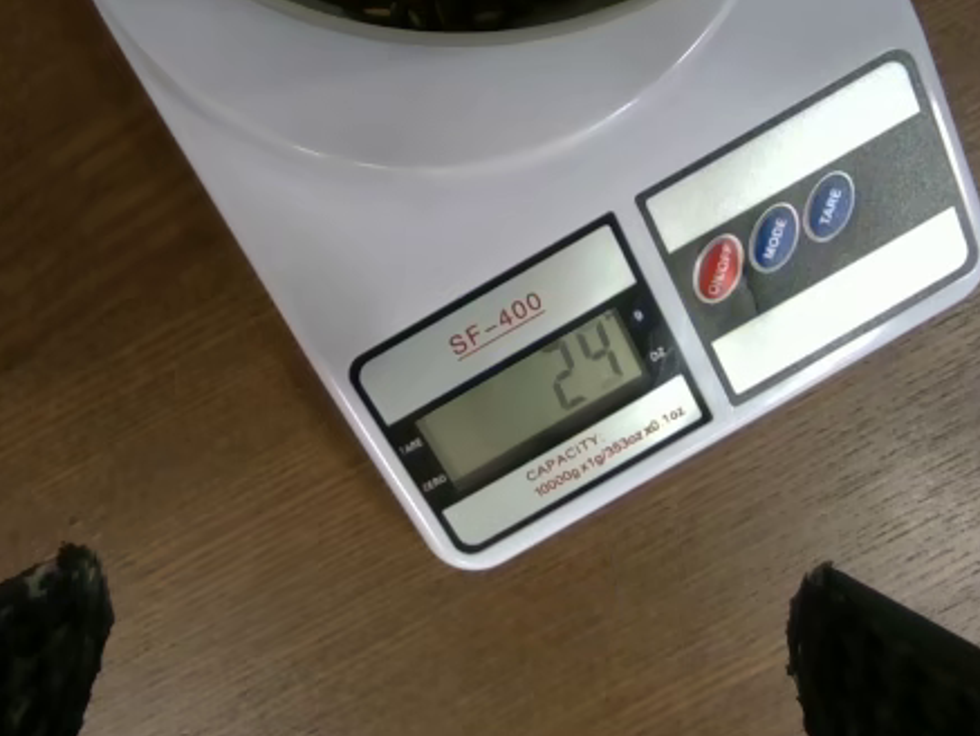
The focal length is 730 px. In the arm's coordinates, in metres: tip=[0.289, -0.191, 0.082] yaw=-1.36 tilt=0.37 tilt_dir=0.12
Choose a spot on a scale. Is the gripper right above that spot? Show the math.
Scale: at (799, 232)
Spot straight below the gripper: (448, 464)
Gap right in the picture ≈ 0.080 m
Gap up in the picture ≈ 0.053 m
Picture right, in the arm's axes = (cos(yaw), sin(yaw)) = (cos(-1.36), sin(-1.36)) = (0.209, -0.978)
Picture up, in the arm's axes = (-sin(yaw), cos(yaw)) = (0.978, 0.209)
Move = gap right × picture right + gap up × picture up = 0.080 × (0.209, -0.978) + 0.053 × (0.978, 0.209) = (0.069, -0.067) m
Target = tip + move = (0.289, -0.191) + (0.069, -0.067) = (0.358, -0.258) m
Length of the move = √(0.069² + (-0.067)²) = 0.096 m
Lined up (within 0.02 m)? 0.096 ≥ 0.02, so no
